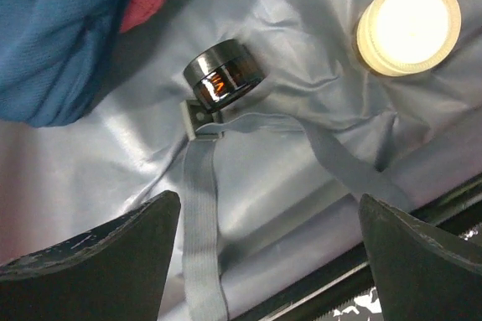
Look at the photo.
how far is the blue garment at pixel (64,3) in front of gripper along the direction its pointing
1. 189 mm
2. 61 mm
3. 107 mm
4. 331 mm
2. 61 mm
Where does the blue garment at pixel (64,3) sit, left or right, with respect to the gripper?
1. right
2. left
2. left
